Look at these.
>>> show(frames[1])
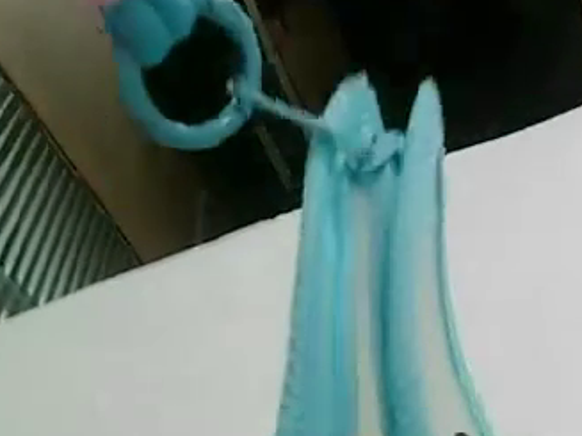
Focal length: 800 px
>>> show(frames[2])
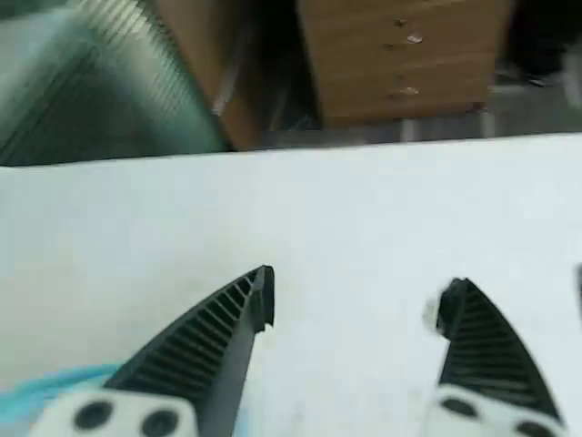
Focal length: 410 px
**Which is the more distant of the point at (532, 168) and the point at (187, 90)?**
point at (187, 90)

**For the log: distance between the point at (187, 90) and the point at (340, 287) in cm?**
108.1

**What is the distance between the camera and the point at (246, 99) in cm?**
161.5

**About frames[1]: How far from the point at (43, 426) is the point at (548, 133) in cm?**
38.2

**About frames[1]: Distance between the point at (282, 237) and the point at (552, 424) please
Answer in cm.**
26.9

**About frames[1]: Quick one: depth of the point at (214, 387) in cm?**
47.0

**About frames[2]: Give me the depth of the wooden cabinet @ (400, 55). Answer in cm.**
132.0

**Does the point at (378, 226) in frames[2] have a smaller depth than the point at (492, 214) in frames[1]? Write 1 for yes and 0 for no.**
1

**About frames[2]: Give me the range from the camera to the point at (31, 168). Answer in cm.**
59.1

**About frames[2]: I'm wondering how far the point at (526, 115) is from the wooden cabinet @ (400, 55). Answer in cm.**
48.2

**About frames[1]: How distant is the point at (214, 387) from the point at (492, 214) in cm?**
20.1

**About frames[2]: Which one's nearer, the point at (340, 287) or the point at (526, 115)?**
point at (340, 287)

